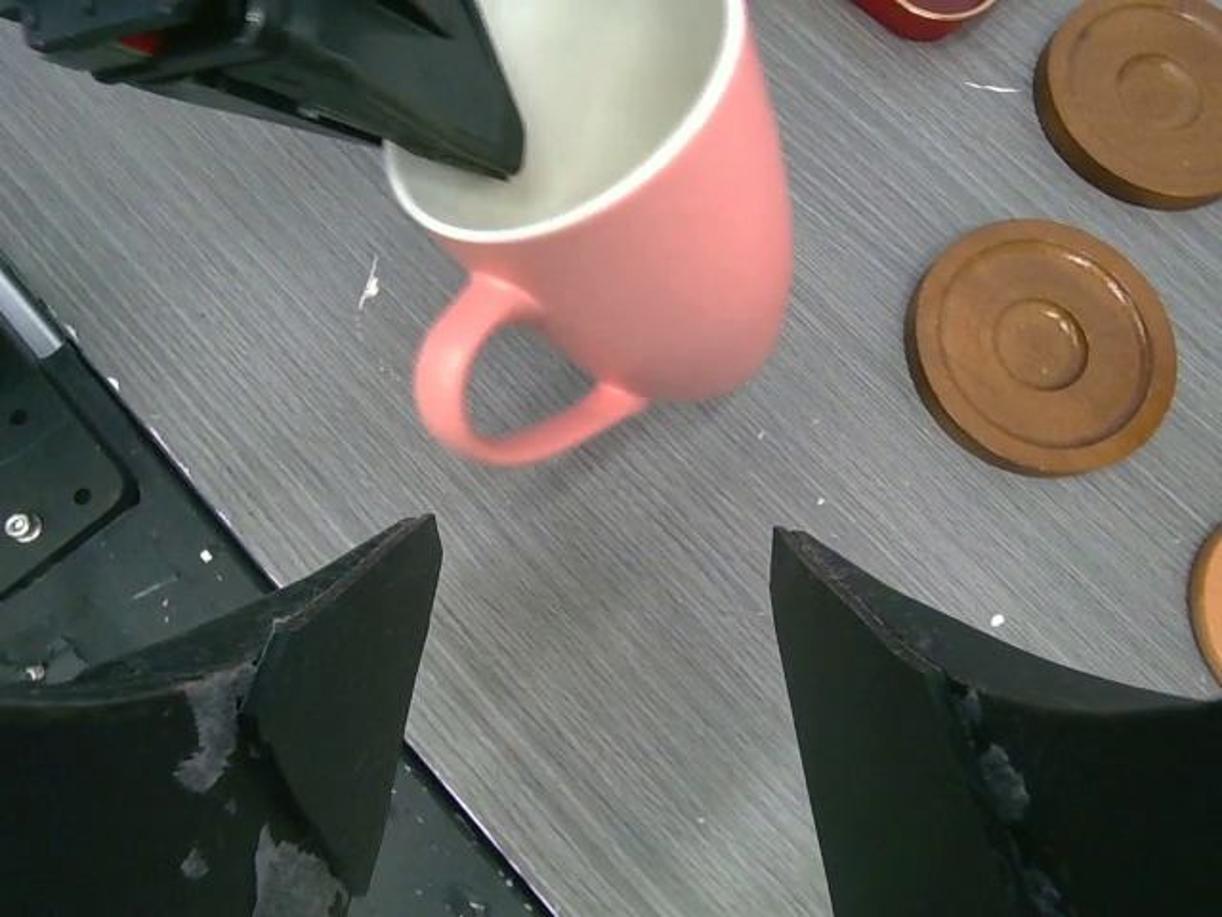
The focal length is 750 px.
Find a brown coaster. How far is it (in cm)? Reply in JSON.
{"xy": [1041, 339], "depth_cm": 30.5}
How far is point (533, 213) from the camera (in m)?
0.211
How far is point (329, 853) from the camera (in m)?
0.098
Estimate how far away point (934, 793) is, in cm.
7.5
